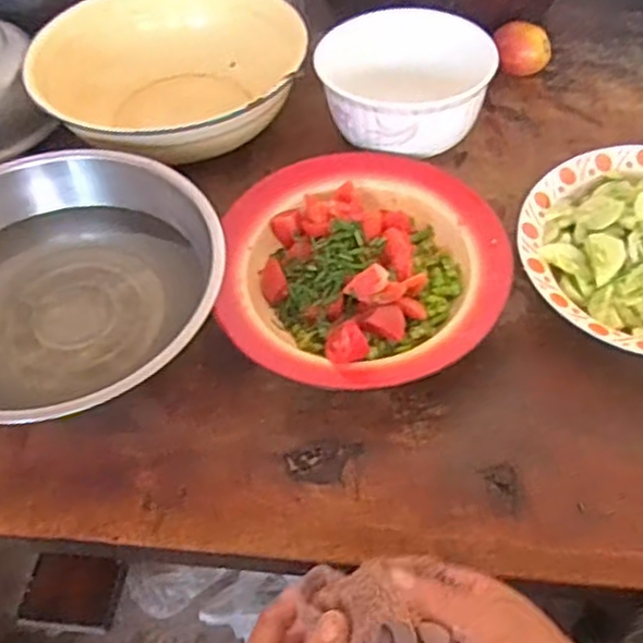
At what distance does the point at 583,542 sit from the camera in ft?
1.503

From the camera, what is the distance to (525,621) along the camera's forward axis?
327 millimetres

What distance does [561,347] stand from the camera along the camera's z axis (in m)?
0.564

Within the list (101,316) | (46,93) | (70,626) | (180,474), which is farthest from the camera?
(70,626)

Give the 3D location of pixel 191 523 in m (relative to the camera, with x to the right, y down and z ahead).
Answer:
(-0.086, 0.135, 0.488)

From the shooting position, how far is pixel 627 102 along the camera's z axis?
736 mm

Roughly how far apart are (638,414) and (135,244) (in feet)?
1.334

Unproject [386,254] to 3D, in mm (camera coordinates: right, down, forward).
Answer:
(50, -51, 568)

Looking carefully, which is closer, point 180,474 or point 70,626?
point 180,474

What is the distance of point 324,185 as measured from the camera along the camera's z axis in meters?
0.624

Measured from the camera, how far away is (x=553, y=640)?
322 mm

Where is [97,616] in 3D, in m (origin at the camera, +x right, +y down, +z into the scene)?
(-0.301, 0.397, 0.987)

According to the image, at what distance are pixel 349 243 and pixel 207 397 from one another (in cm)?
15.9

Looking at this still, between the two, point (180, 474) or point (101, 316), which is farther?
point (101, 316)

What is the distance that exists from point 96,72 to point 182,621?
71.7 centimetres

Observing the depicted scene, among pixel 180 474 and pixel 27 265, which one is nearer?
pixel 180 474

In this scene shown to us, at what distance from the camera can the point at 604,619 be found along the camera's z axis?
80.2 centimetres

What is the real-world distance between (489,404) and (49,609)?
2.428 feet

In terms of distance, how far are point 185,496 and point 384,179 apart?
0.313 metres

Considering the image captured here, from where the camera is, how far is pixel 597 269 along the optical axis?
1.820 feet

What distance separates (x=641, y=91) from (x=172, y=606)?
0.881 m

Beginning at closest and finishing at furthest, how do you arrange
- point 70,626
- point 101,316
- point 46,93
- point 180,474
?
1. point 180,474
2. point 101,316
3. point 46,93
4. point 70,626

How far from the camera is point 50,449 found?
525 millimetres
